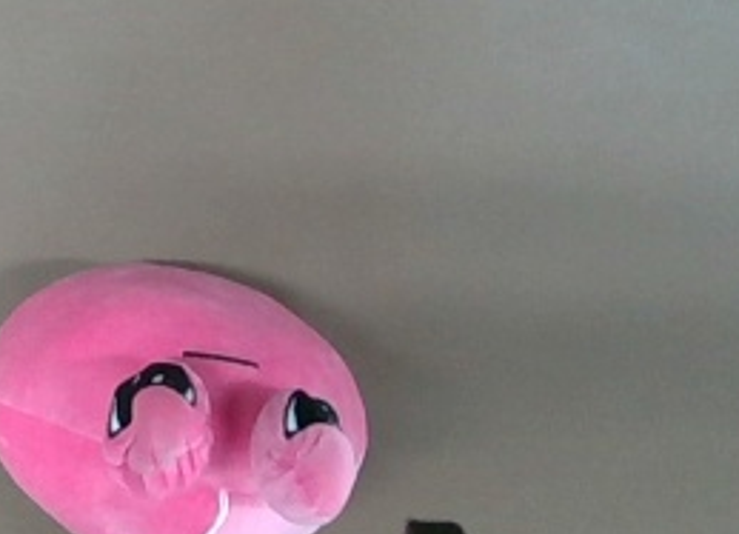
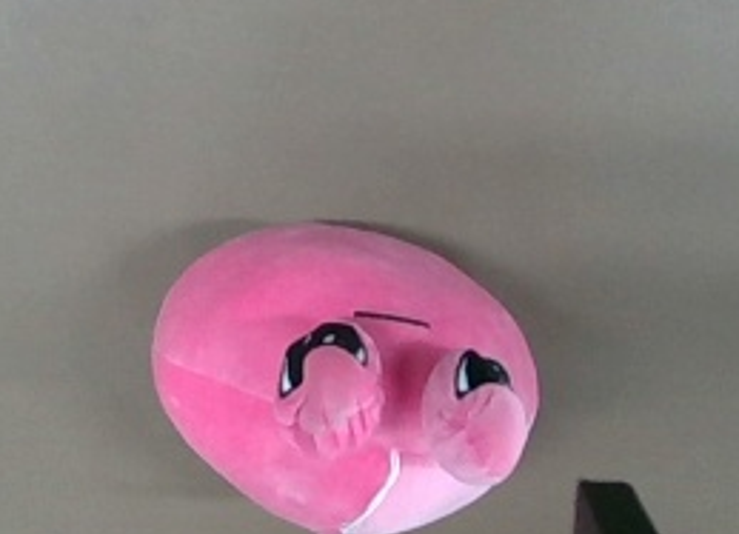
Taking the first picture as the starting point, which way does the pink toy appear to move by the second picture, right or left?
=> right
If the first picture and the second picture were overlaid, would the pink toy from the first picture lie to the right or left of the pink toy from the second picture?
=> left
